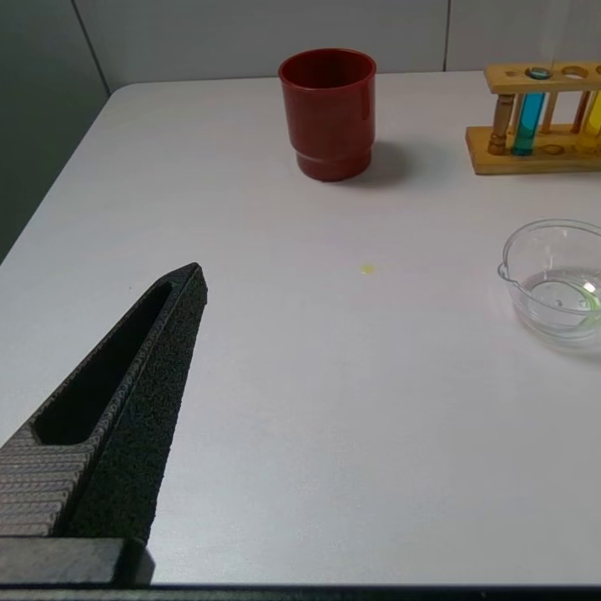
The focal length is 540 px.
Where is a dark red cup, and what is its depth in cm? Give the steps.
Pixel: (326, 143)
Edges: (327, 48), (327, 180)
Apparent span = 180 - 48 = 132 px
Actual span ≈ 11.6 cm
Distance from the camera = focal length · actual span / apparent span = 540 · 11.6 / 132 = 47.5 cm
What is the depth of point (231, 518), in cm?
28.2
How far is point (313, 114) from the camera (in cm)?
43.8
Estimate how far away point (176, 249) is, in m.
0.424
